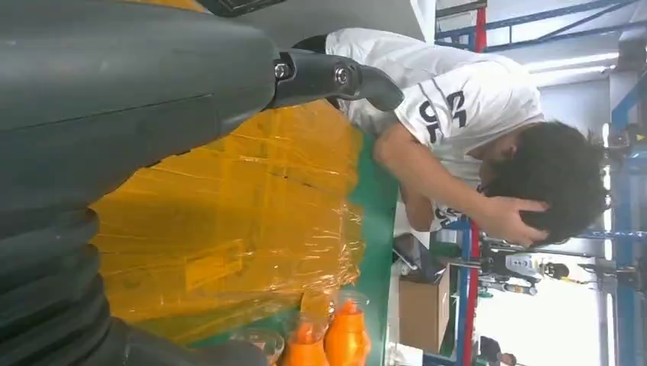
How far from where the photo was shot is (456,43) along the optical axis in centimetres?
294.9

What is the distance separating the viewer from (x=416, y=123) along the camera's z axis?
652 mm

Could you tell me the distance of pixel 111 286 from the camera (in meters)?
0.248

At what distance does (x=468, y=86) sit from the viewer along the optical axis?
0.658m

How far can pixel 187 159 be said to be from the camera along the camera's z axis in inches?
12.05

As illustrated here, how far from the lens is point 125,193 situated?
255 mm

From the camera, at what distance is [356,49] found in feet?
2.842
